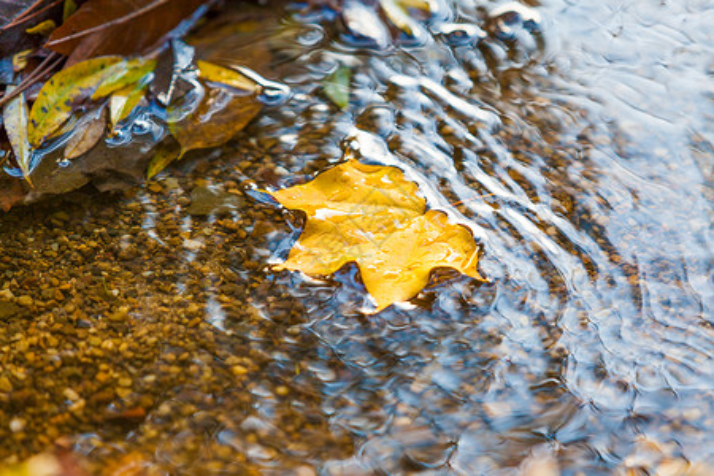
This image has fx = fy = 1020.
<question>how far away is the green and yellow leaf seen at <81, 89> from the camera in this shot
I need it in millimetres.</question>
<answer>586 mm</answer>
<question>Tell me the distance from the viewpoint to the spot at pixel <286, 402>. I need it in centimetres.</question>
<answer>46.4 cm</answer>
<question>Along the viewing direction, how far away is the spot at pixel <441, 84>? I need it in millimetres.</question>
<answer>603 mm</answer>
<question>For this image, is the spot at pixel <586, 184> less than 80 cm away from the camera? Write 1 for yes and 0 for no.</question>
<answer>1</answer>
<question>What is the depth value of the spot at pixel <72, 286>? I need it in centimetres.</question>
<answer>49.9 cm</answer>
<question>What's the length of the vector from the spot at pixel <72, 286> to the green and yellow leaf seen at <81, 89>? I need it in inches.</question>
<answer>5.5 in</answer>
